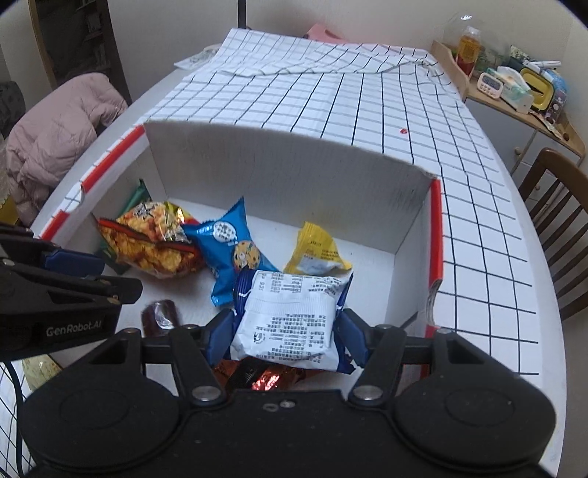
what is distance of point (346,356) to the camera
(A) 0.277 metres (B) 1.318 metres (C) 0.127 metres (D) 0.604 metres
(C) 0.127 metres
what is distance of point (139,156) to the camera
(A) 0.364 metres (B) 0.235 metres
(B) 0.235 metres
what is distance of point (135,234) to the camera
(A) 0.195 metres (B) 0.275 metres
(A) 0.195 metres
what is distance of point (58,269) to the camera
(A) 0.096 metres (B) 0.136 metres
(B) 0.136 metres
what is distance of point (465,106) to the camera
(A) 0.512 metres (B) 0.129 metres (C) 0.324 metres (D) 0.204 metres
(A) 0.512 metres
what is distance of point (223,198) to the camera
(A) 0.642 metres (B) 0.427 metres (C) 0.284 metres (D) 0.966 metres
(C) 0.284 metres
